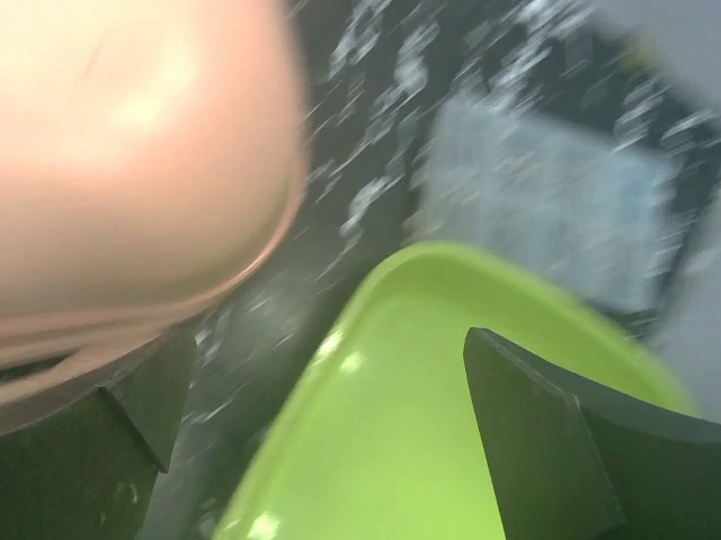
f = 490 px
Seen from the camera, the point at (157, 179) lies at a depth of 18 cm.
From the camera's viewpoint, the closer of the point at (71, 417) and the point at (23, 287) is the point at (71, 417).
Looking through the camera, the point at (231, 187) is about 21 cm away.
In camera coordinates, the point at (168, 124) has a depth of 18 cm.
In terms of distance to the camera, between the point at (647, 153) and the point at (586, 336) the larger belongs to the point at (647, 153).
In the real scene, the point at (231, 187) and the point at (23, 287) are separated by 9 cm, point to point.
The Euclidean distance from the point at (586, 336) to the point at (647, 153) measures 23 cm.
